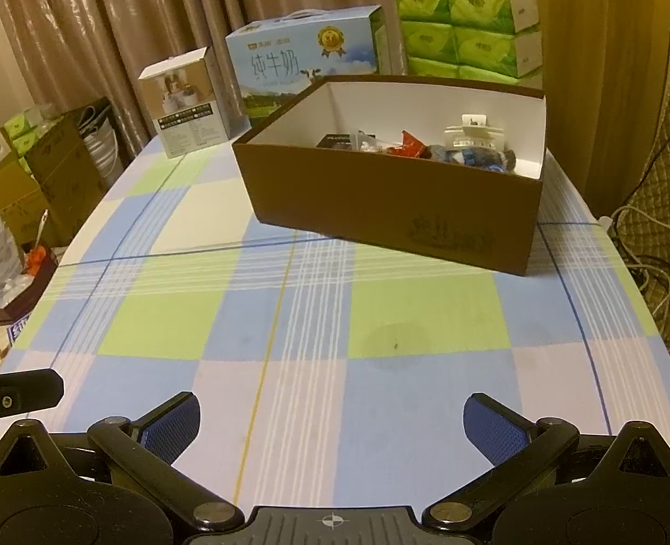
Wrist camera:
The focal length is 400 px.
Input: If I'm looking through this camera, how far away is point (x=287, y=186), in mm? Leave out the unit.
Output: 456
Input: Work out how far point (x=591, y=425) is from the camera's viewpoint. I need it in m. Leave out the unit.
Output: 0.258
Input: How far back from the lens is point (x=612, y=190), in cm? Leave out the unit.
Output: 89.2
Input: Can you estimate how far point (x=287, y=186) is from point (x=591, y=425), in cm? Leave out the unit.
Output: 39.2
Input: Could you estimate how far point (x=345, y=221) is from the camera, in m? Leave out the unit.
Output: 0.455
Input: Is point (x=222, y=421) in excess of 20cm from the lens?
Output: yes
